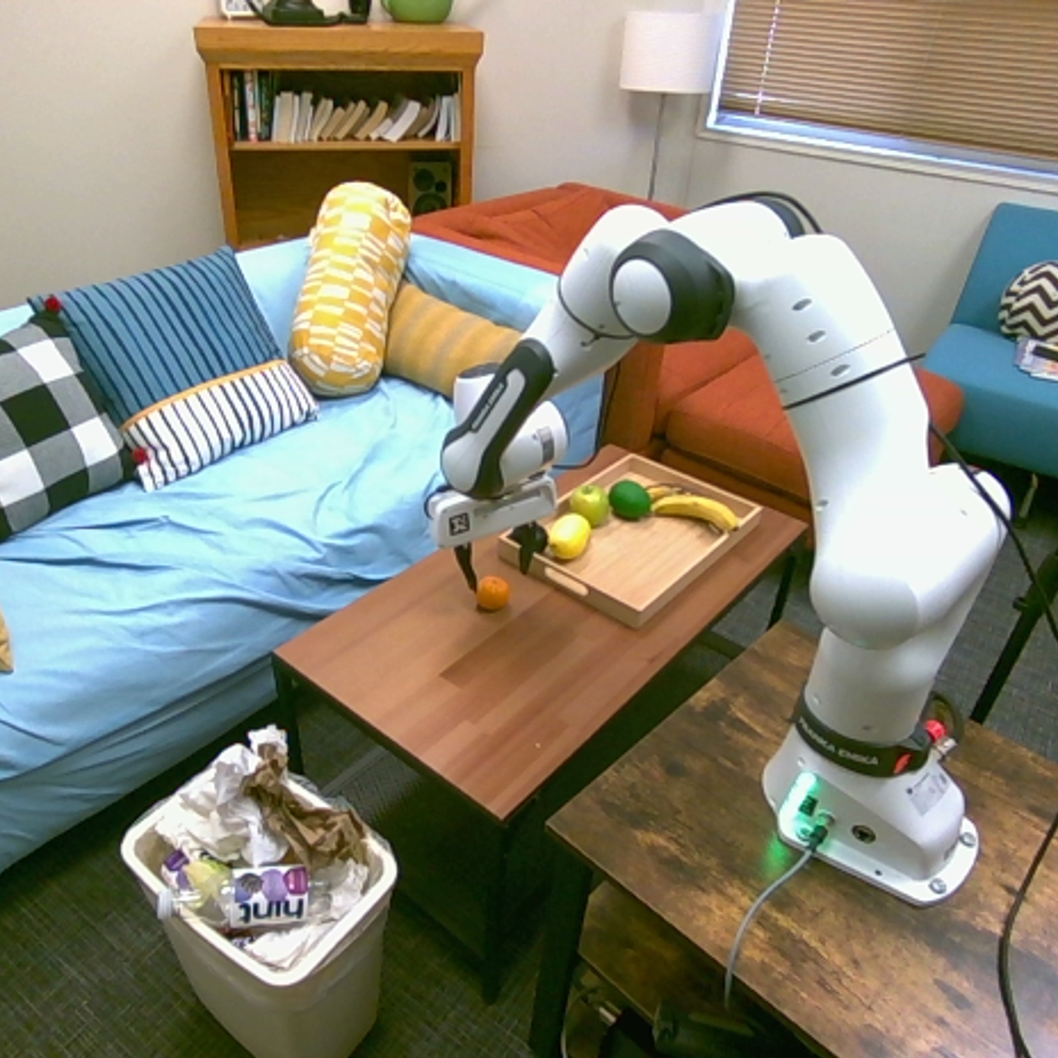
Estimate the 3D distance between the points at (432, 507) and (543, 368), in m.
0.35
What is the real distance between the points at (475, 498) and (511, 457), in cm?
7.0
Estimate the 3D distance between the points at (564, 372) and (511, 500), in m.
0.35
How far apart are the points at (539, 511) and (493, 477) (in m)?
0.25
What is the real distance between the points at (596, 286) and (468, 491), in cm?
31.4
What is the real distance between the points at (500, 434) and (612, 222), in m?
0.27
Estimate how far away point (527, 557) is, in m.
1.39
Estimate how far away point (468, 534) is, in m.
1.32
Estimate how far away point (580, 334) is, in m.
0.97
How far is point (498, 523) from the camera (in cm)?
133.0
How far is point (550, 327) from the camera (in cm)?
99.2
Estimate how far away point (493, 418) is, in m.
1.07
